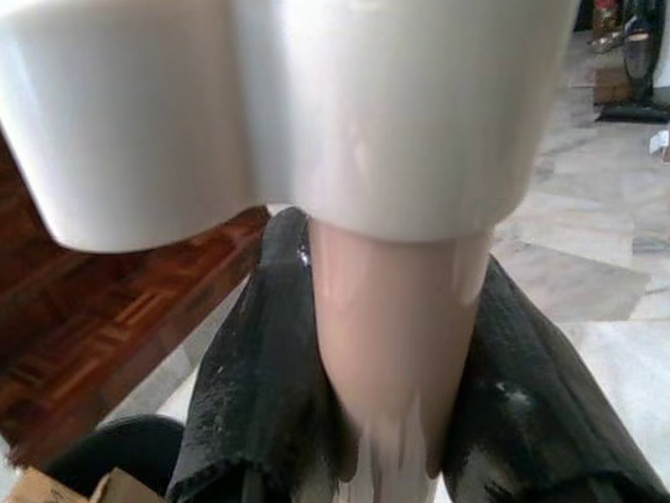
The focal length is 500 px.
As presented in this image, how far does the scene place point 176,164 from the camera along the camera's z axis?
0.07m

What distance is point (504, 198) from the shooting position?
7.1 cm

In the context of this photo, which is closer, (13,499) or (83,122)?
(83,122)

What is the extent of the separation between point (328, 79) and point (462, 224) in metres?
0.03

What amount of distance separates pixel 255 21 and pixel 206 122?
14 millimetres

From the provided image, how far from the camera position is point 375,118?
0.200 feet

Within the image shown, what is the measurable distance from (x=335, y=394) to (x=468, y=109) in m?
0.04

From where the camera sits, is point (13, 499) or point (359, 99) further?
point (13, 499)

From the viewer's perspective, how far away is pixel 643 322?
1103 mm

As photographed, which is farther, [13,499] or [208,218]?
[13,499]

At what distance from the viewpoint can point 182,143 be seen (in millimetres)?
67

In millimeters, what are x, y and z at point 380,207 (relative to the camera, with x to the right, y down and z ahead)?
(6, -6, 67)

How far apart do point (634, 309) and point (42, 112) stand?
1301 millimetres

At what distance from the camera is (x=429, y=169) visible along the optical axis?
6.4 cm

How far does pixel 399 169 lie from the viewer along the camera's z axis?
64mm

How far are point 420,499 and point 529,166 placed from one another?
0.163ft

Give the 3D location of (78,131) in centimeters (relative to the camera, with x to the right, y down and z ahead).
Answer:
(-3.3, -1.5, 6.3)

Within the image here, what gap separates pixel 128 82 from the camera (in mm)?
61

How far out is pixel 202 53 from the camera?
62 millimetres

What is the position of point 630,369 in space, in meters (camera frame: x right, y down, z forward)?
(0.582, 0.233, 1.007)

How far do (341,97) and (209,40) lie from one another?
0.059 ft
